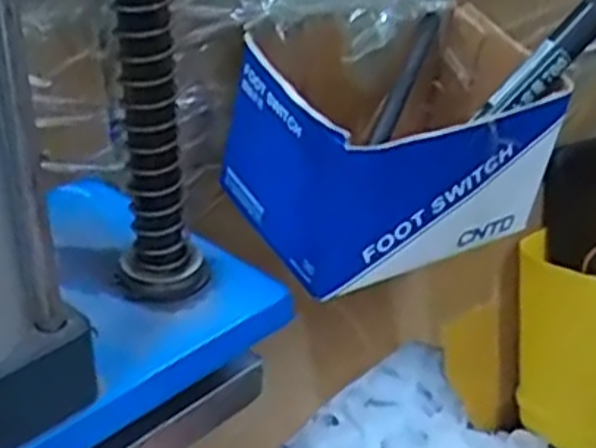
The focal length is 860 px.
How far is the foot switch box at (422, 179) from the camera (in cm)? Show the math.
Edge pixels: (223, 152), (553, 150)
Real size ≈ 13.9 cm
Size in the image = √((553 - 223)² + (152 - 150)²) = 330 px
Distance = focal length · real size / size in the image = 860 · 13.9 / 330 = 36.2 cm
